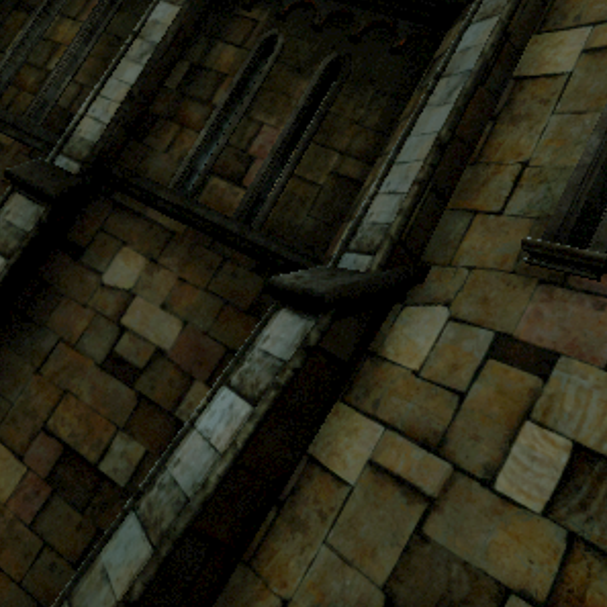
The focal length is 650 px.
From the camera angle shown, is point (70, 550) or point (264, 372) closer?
point (264, 372)

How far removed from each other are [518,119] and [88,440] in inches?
205

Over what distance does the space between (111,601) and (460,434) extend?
260 cm

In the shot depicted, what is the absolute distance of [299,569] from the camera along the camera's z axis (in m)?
4.62

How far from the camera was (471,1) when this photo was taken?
724cm

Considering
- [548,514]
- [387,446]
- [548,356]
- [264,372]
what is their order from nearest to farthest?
1. [548,514]
2. [548,356]
3. [387,446]
4. [264,372]

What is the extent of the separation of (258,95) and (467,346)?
466 cm

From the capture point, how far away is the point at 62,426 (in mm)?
7082

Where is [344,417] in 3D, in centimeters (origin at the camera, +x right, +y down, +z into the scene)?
(26, 80, 504)

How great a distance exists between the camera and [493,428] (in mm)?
4303

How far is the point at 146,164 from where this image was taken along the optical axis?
26.3 feet

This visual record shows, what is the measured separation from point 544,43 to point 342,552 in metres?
4.25

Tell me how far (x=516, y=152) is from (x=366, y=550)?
3062 millimetres

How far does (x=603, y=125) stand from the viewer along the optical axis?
472 cm

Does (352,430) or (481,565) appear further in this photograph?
(352,430)

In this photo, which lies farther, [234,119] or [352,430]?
[234,119]

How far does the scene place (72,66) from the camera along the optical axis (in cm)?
882

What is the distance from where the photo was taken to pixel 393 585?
418cm

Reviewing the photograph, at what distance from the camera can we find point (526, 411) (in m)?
4.25

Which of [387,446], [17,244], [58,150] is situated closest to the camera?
[387,446]

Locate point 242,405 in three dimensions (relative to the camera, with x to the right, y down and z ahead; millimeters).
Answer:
(-489, 730, 5022)

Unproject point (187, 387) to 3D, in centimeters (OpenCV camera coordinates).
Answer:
(-127, 85, 704)

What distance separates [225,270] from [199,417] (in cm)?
240
